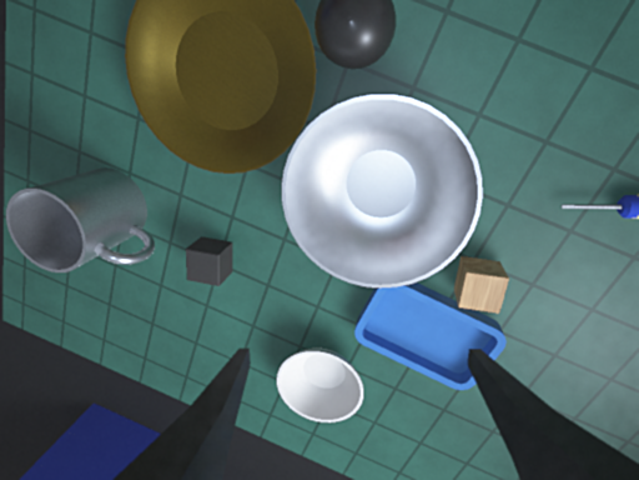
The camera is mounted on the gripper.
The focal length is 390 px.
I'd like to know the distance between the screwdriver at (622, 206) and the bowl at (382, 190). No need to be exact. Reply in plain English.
Taking depth into account, the screwdriver at (622, 206) and the bowl at (382, 190) are 19 cm apart.

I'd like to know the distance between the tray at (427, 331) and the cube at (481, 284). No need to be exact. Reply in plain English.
Taking depth into account, the tray at (427, 331) and the cube at (481, 284) are 9 cm apart.

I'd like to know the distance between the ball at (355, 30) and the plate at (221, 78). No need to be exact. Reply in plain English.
Taking depth into account, the ball at (355, 30) and the plate at (221, 78) are 14 cm apart.

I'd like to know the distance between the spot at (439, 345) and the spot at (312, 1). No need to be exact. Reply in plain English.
Taking depth into account, the spot at (439, 345) and the spot at (312, 1) are 34 cm apart.

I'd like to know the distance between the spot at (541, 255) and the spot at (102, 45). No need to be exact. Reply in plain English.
Taking depth into account, the spot at (541, 255) and the spot at (102, 45) are 45 cm apart.

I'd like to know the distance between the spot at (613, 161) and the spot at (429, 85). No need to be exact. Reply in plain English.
Taking depth into account, the spot at (613, 161) and the spot at (429, 85) are 16 cm apart.

